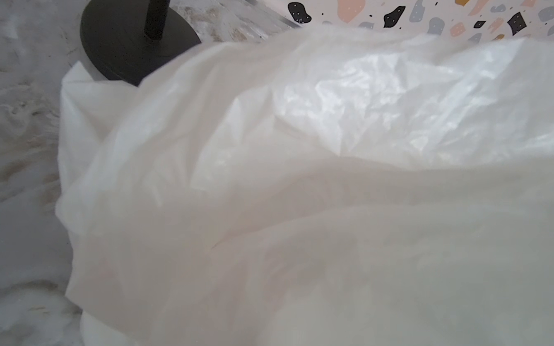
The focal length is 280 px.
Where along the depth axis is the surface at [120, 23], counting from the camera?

28.5 cm

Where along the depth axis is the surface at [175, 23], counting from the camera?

32.0 cm

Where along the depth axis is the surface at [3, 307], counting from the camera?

17.9 cm

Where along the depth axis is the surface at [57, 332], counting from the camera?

18.6 cm

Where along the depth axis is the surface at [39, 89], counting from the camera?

24.1 cm

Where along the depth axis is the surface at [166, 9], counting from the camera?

27.3 cm

